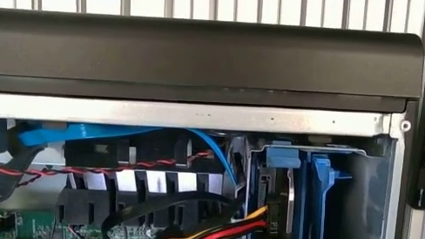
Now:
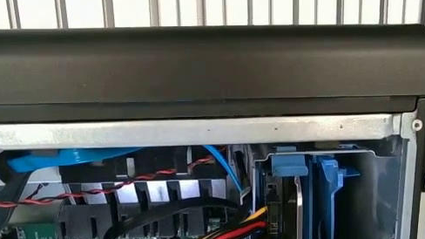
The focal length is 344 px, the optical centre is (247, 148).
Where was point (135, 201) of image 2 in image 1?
[133, 189]
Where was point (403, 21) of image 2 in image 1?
hidden
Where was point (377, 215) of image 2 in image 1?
[367, 218]
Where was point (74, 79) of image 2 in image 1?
[89, 58]
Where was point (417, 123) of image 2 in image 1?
[406, 124]
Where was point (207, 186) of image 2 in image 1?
[204, 180]
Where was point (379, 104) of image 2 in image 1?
[370, 103]
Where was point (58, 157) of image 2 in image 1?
[67, 131]
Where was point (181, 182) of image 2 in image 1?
[180, 174]
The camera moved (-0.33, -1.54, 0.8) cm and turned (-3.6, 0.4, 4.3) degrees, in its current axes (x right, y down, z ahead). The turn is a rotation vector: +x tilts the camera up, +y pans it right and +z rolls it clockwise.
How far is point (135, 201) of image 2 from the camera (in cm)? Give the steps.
Same point in image 1: (133, 189)
Lens distortion: small
Corrected for the turn = (133, 189) rotated by (3.6, -0.4, -4.3) degrees = (134, 176)
Disparity in y = 176 - 201 = -25 px
Pixels from centre = 176 - 148 = 28 px
Depth = (focal length * move down - pixels from centre * move ahead) / disparity = (344 * (-1.54) - 28 * 0.8) / (-25) = (-529.76 - 22.4) / (-25) = -552.16 / (-25) = 22.1 cm
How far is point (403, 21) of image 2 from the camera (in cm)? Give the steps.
Same point in image 1: hidden, so can't triangulate
Depth by eye: about 31.0 cm
